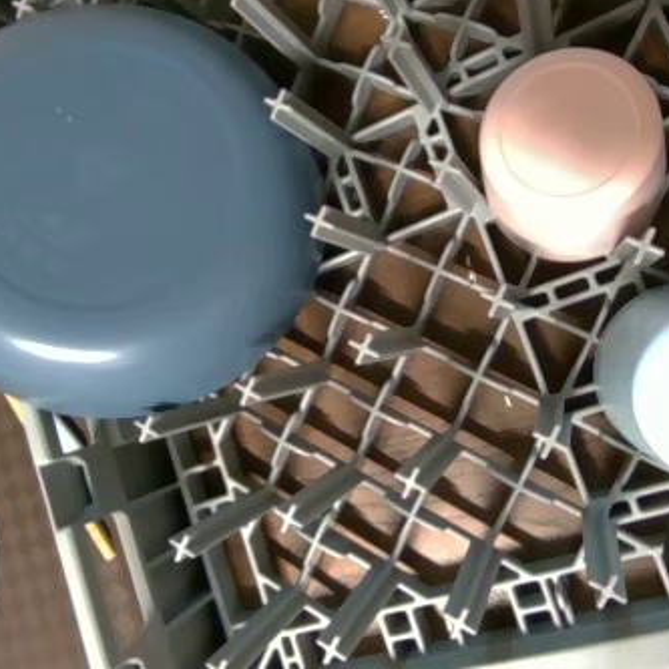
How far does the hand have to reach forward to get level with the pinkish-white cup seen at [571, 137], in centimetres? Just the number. 14.1
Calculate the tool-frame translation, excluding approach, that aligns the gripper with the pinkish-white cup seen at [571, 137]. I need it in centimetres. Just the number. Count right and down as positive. [7.5, -3.3]
